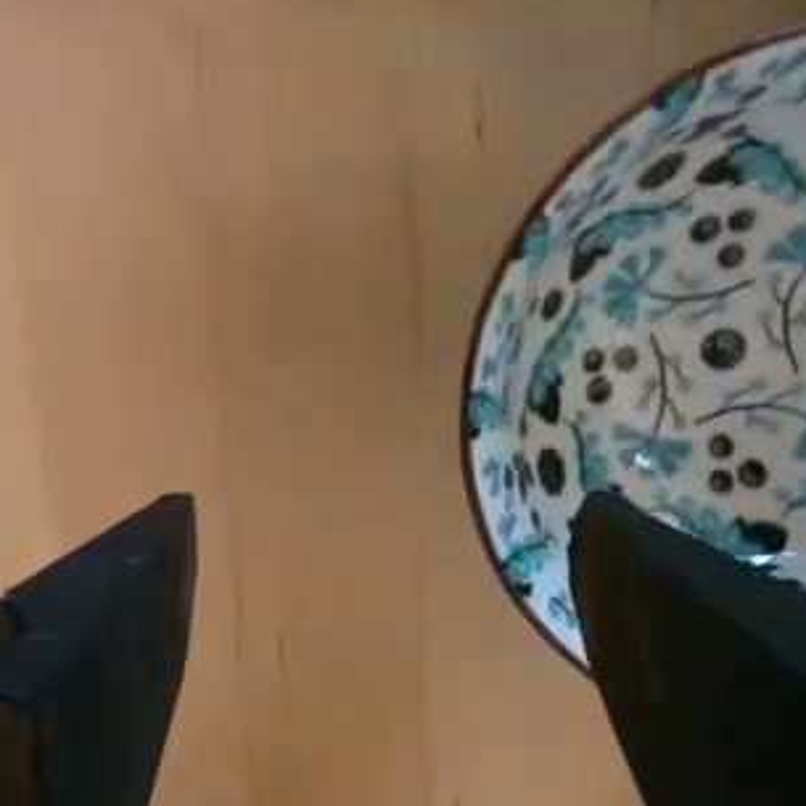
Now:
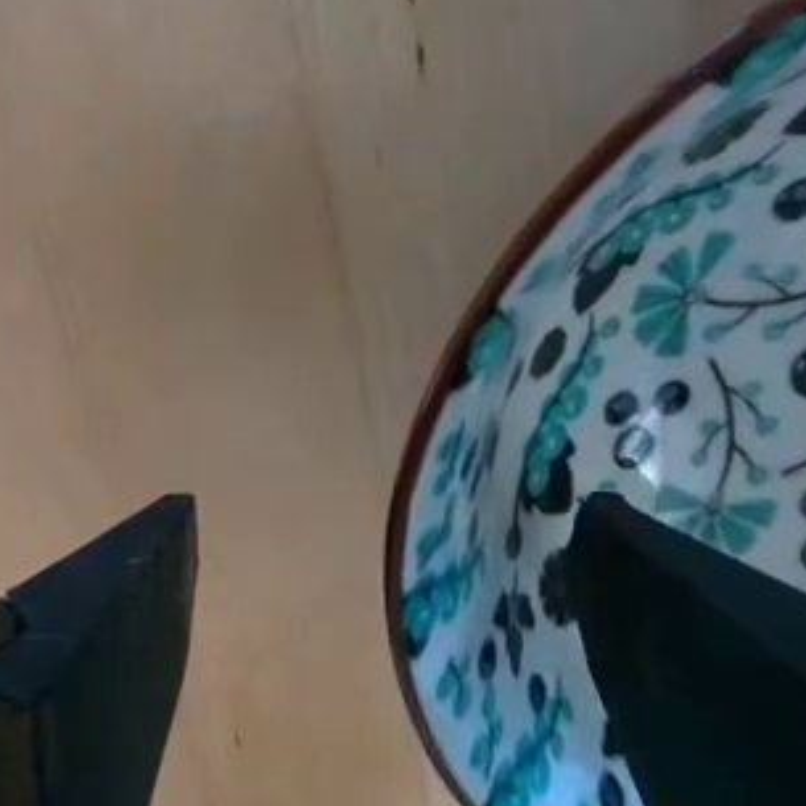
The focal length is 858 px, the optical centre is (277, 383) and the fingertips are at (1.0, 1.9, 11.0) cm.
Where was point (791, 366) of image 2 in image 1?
[701, 344]
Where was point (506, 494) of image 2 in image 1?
[520, 398]
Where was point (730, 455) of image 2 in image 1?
[663, 405]
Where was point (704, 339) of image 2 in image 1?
[647, 319]
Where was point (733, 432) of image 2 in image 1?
[665, 388]
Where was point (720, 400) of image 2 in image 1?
[656, 364]
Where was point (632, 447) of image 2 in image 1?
[599, 390]
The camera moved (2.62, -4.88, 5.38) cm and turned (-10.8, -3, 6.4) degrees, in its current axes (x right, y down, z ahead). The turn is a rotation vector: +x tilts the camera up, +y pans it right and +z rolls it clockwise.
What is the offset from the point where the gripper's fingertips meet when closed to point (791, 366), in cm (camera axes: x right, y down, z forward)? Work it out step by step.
Match in image 1: (701, 344)
Lens distortion: small
Corrected for the turn = (701, 344) rotated by (10.8, 3, -6.4) degrees = (757, 122)
Shift in y = 122 − 366 = -244 px
Pixels from centre = 122 − 383 = -261 px
Depth = (focal length × move down − pixels from centre × move ahead) ÷ shift = (858 × (-4.88) − (-261) × 5.38) ÷ (-244) = (-4187.04 − (-1404.18)) ÷ (-244) = -2782.86 ÷ (-244) = 11.4 cm
Right of the camera = (x − centre x) × depth ÷ focal length = (791 − 277) × 11.4 ÷ 858 = 6.8 cm
Down from the camera = (y − centre y) × depth ÷ focal length = (366 − 383) × 11.4 ÷ 858 = -0.2 cm
From the fingertips = (right, down, depth) − fingertips = (6.8, -0.2, 11.4) − (1.0, 1.9, 11.0) = (5.8, -2.1, 0.4) cm
Would the fingertips close on that exact spot? no
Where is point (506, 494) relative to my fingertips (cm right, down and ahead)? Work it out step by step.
Match in image 1: (520, 398)
Lens distortion: small
Corrected for the turn = (520, 398) rotated by (10.8, 3, -6.4) degrees = (565, 203)
Shift in y = 203 − 494 = -291 px
Pixels from centre = 203 − 383 = -180 px
Depth = (focal length × move down − pixels from centre × move ahead) ÷ shift = (858 × (-4.88) − (-180) × 5.38) ÷ (-291) = (-4187.04 − (-968.4)) ÷ (-291) = -3218.64 ÷ (-291) = 11.1 cm
Right of the camera = (x − centre x) × depth ÷ focal length = (506 − 277) × 11.1 ÷ 858 = 3.0 cm
Down from the camera = (y − centre y) × depth ÷ focal length = (494 − 383) × 11.1 ÷ 858 = 1.4 cm
From the fingertips = (right, down, depth) − fingertips = (3.0, 1.4, 11.1) − (1.0, 1.9, 11.0) = (2.0, -0.5, 0.1) cm
Would the fingertips close on that exact spot? yes
